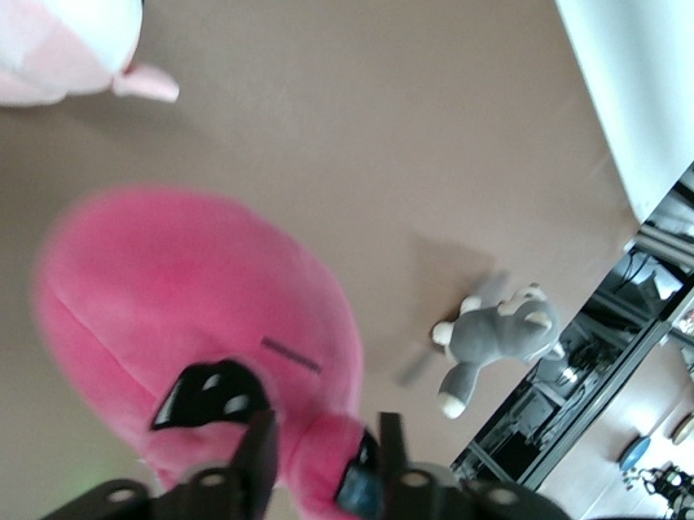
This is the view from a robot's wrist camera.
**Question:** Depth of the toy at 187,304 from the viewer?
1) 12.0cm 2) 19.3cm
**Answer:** 2) 19.3cm

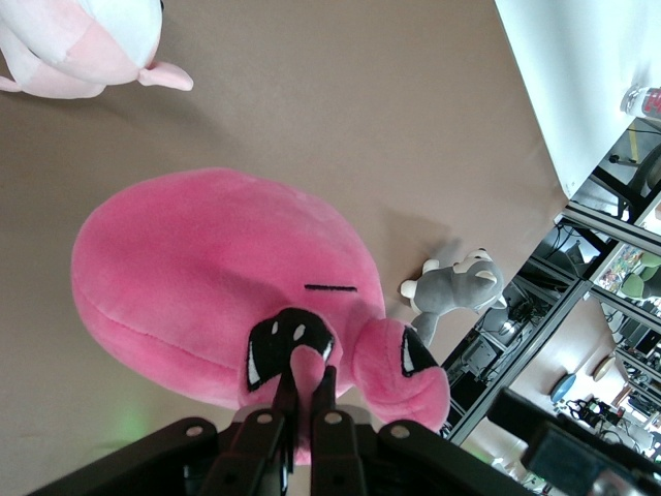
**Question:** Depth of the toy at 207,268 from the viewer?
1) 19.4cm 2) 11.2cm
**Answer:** 1) 19.4cm

